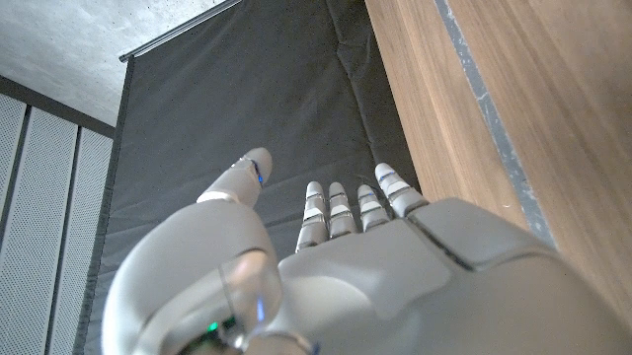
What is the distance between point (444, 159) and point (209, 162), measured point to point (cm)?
54.2

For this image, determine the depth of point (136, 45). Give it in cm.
94.3

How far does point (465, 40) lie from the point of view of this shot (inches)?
8.7

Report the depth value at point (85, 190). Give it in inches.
45.3

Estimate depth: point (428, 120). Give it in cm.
35.4

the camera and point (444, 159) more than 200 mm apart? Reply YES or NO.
YES

